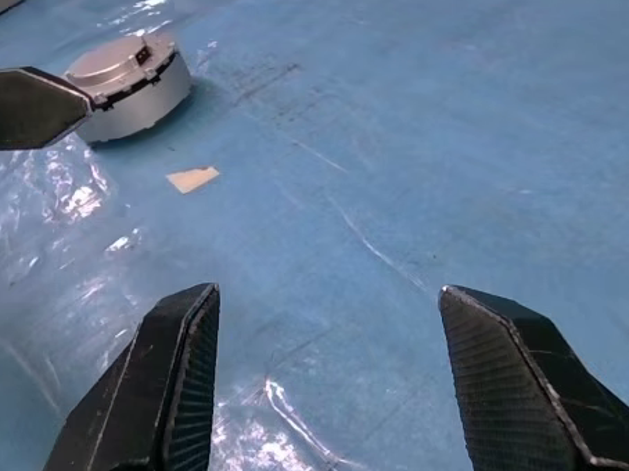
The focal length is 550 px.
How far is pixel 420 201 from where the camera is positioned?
0.248 metres

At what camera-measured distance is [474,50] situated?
1.082 ft

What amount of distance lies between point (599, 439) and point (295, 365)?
0.470ft

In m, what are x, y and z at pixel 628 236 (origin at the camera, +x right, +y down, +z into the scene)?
(0.114, 0.000, 0.209)

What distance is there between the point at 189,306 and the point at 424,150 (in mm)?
210

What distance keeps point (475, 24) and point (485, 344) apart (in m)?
0.313

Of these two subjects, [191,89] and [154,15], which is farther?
[154,15]

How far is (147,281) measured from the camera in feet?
0.830

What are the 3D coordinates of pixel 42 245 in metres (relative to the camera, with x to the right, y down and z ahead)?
(-0.154, 0.006, 0.297)

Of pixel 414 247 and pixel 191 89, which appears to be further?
pixel 191 89

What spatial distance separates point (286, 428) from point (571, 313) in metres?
0.104

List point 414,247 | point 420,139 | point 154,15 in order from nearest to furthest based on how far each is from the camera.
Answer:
point 414,247
point 420,139
point 154,15

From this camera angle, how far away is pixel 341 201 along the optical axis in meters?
0.261

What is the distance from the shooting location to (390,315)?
20.7cm

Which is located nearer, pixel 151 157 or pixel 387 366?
pixel 387 366

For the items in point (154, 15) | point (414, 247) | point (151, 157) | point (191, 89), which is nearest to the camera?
point (414, 247)

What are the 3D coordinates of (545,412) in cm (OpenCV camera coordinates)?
(2.8, 2.2, 6.9)

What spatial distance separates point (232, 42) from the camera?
1.422 ft

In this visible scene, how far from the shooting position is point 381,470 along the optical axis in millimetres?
165

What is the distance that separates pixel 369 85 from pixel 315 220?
117mm

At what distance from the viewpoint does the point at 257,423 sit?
0.186 m

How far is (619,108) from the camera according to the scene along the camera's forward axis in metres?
0.262

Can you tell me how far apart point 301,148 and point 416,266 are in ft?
0.362
